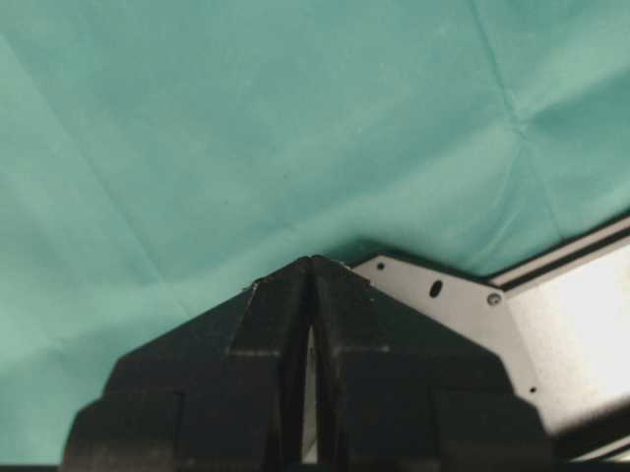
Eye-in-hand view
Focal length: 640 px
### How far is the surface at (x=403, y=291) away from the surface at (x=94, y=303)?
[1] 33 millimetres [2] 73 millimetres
2

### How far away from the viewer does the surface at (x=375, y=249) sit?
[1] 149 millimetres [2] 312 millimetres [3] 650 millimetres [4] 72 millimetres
1

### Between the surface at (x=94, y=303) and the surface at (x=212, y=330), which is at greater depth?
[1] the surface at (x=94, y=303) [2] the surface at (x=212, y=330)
1

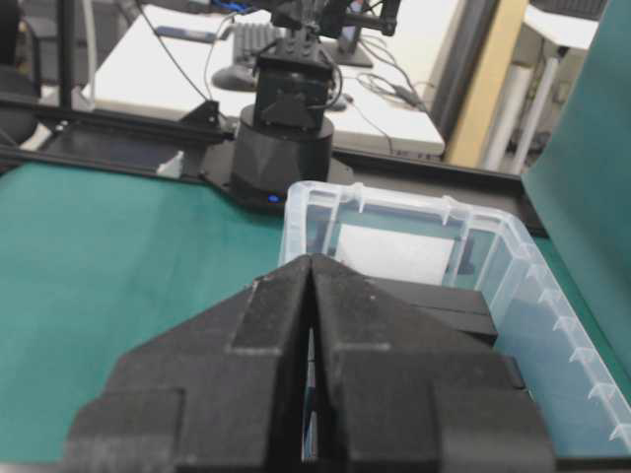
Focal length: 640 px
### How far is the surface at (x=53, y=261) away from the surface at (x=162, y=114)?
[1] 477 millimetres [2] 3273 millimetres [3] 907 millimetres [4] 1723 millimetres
1

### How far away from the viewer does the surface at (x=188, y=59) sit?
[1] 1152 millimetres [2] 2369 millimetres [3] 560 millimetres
1

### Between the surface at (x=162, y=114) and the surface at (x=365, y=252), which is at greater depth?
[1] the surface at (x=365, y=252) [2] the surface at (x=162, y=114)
2

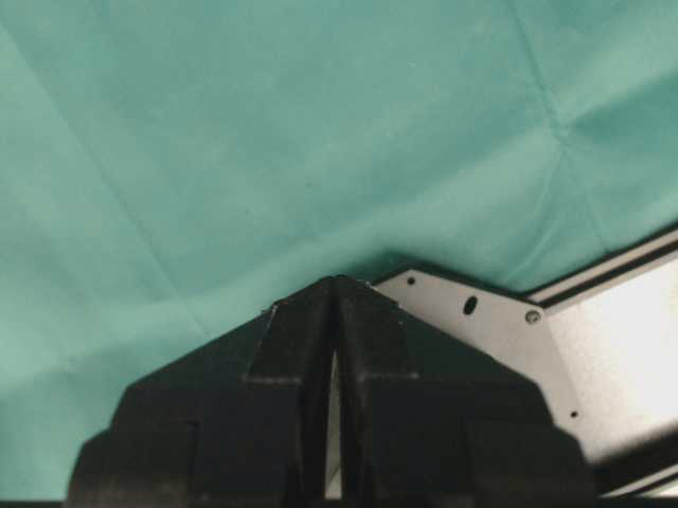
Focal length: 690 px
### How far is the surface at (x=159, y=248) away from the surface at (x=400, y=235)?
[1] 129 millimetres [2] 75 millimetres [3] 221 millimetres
1

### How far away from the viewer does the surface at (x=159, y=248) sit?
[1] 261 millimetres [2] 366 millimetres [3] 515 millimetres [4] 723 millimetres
2

